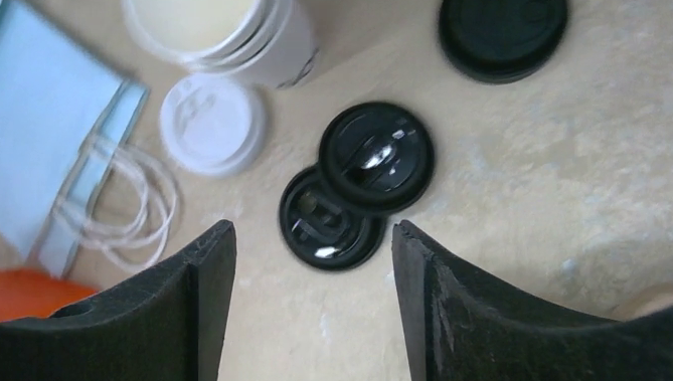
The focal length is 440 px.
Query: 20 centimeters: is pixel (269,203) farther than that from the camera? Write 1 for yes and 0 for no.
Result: 1
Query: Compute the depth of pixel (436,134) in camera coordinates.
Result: 33.6 centimeters
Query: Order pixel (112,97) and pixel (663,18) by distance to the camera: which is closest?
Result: pixel (663,18)
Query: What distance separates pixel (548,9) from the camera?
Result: 29.4 centimeters
